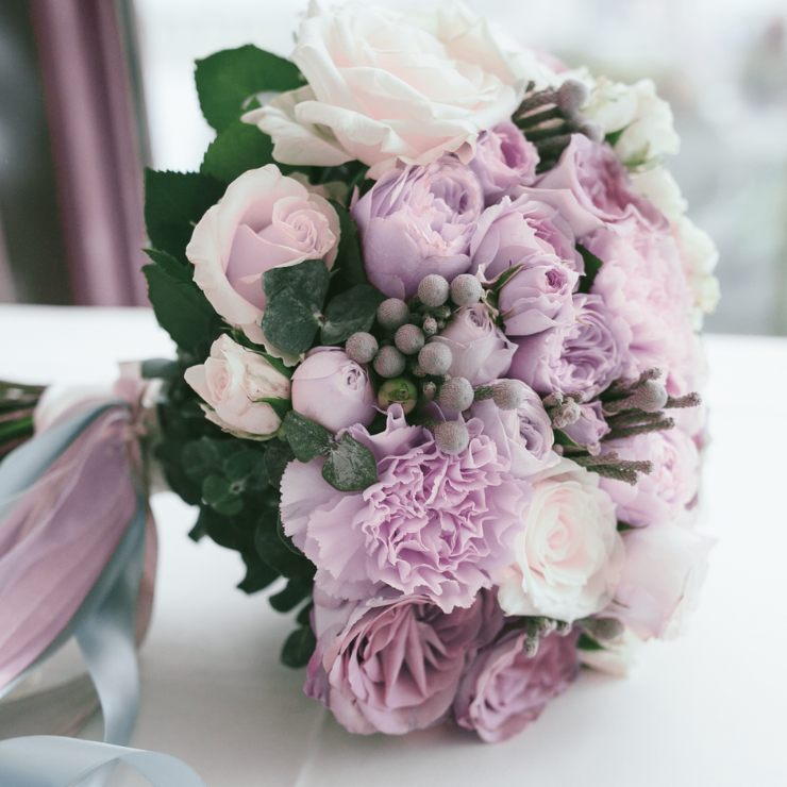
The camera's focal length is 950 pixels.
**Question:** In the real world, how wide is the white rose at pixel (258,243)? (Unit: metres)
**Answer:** Approx. 0.042m.

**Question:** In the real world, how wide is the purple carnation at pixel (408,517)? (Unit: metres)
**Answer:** Approx. 0.068m.

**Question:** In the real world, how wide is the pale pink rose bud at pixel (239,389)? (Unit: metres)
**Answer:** Approx. 0.031m.

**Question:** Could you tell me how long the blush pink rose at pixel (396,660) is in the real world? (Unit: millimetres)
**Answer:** Approx. 63mm.

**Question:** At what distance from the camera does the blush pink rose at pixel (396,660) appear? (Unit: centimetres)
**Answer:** Approx. 29.0cm.

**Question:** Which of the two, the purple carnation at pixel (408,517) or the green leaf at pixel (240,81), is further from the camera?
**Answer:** The green leaf.

